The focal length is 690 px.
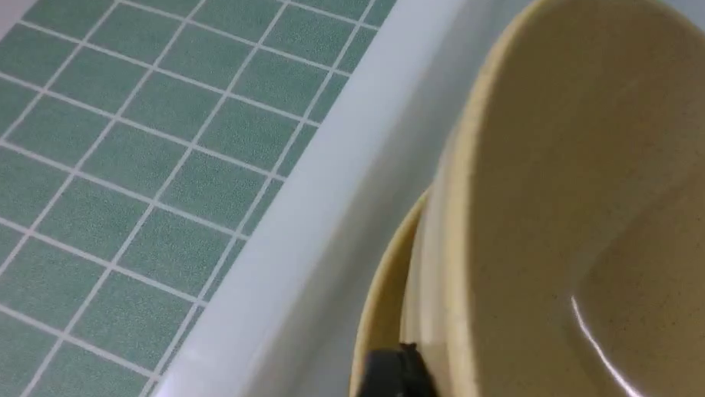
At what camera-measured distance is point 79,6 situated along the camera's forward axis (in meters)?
0.435

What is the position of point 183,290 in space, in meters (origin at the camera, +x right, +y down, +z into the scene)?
(-0.081, 0.044, 0.330)

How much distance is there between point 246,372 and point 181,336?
0.151 meters

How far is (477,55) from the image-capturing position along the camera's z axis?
270mm

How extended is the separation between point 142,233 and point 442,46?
0.187 metres

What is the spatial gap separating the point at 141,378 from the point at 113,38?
21.7 centimetres

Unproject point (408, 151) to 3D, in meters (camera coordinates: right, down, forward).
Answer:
(0.018, -0.015, 0.226)

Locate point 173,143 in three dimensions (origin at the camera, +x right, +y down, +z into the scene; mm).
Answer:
(-98, -30, 378)

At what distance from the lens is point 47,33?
423 millimetres

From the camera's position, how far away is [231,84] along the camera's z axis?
40.1 centimetres

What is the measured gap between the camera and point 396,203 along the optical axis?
0.730 feet

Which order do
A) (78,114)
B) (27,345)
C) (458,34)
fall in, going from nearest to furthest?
(458,34) → (27,345) → (78,114)

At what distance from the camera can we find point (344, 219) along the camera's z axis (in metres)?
0.201

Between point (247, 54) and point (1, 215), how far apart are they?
0.162 m

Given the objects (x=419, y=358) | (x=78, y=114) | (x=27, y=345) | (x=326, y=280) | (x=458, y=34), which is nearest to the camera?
(x=419, y=358)

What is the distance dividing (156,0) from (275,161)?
0.486 feet

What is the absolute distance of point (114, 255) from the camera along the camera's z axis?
1.116 feet

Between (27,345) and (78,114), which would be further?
(78,114)

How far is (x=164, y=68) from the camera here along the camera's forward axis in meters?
0.408

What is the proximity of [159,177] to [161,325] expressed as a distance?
0.279 ft

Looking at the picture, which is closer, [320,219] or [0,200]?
[320,219]

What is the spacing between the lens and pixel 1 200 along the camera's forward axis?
35.8cm
